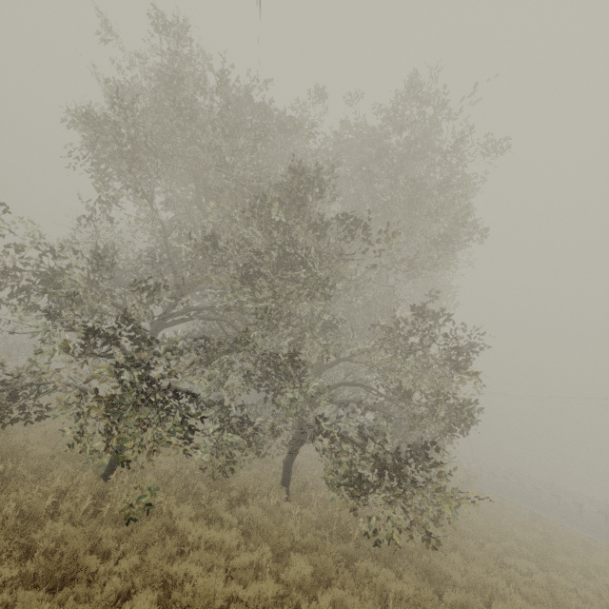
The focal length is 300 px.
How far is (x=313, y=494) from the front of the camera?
12.0 metres

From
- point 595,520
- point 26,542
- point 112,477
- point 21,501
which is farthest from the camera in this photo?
point 595,520

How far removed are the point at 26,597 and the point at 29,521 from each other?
2737 mm

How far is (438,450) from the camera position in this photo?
25.6ft

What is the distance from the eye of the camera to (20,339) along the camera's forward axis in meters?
27.7

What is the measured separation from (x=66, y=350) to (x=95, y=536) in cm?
374

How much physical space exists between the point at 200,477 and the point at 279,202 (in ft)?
33.3

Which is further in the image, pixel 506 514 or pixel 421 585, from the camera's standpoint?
pixel 506 514

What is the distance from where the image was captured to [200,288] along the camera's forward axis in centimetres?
1195

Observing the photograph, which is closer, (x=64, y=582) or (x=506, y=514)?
(x=64, y=582)

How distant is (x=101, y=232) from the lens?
30.4 meters

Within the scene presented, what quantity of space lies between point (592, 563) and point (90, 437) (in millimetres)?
18661

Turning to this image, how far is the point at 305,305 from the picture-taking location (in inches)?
629

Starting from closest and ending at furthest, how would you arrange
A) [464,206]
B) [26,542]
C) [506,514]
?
[26,542], [464,206], [506,514]

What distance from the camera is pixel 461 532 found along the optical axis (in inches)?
475

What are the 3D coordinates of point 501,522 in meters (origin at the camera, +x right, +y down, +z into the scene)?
(10.02, 11.08, 15.45)

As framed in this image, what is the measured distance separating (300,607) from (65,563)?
4384mm

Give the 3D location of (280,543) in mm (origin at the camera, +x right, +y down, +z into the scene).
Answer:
(-606, 5980, 7609)

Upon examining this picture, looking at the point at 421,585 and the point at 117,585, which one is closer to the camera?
the point at 117,585

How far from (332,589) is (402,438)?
840 centimetres

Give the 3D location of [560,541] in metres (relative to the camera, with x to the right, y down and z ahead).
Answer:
(12.27, 11.36, 14.57)

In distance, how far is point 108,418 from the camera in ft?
20.2

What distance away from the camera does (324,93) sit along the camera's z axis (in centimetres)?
1373
